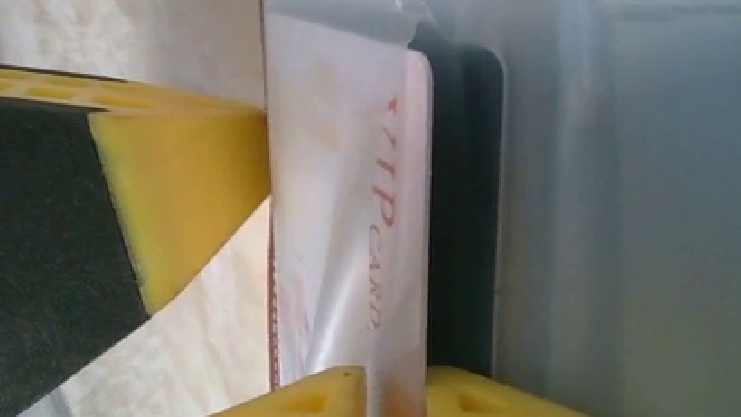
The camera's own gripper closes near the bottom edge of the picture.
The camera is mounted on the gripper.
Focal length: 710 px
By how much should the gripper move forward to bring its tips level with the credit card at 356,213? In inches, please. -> 0.6 inches
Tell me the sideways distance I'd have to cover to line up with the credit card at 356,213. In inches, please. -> 0.2 inches to the left
